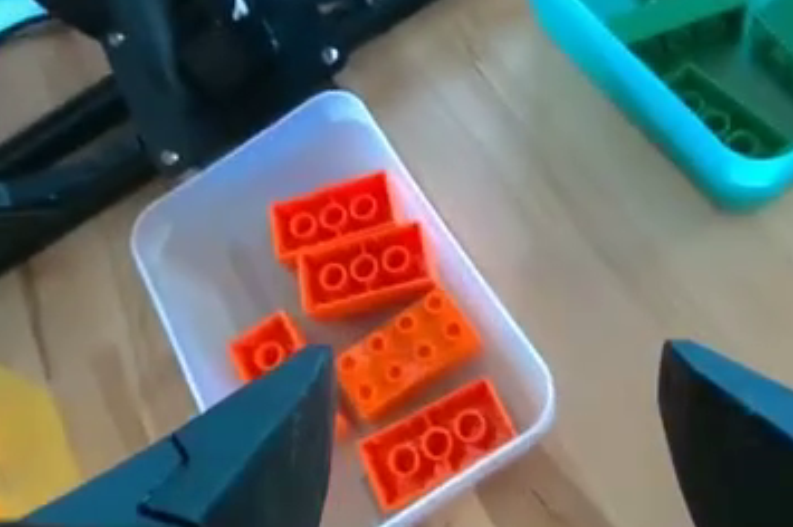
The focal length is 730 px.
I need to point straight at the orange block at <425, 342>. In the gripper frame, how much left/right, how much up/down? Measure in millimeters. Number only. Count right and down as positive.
[-15, 98]
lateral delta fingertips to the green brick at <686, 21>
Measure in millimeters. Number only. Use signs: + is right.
111
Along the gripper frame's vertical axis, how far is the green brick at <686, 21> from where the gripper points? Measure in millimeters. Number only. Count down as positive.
-36
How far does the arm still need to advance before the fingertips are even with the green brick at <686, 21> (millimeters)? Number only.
269
